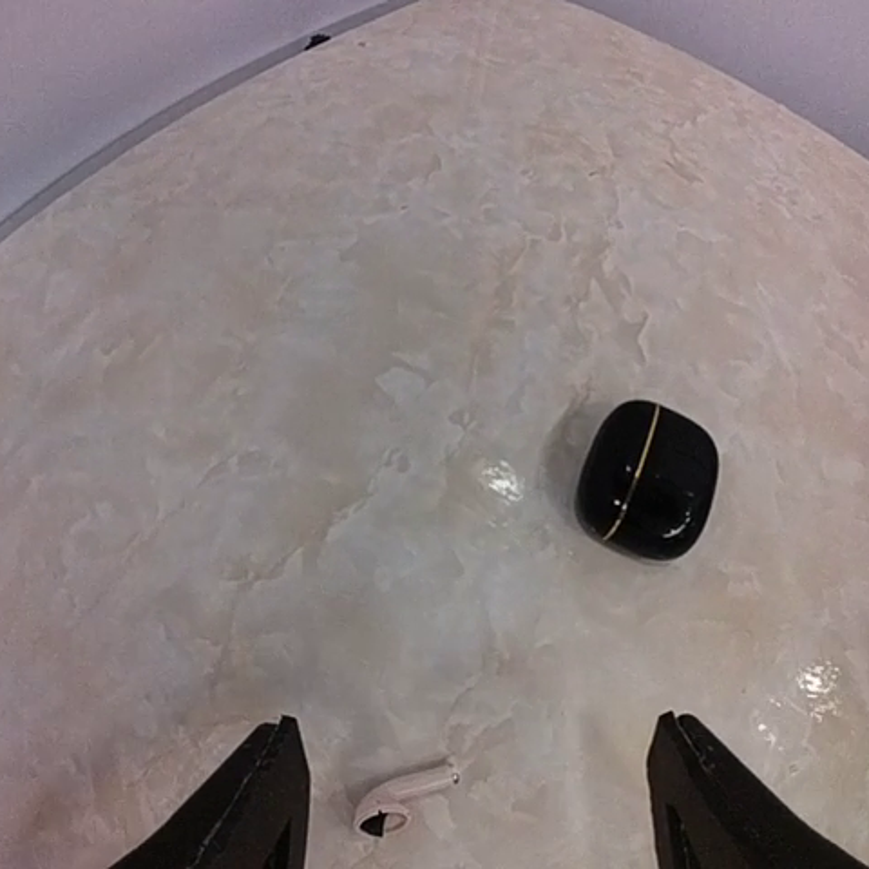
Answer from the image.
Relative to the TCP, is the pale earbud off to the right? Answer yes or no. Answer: No.
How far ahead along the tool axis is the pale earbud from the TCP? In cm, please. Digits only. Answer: 3.2
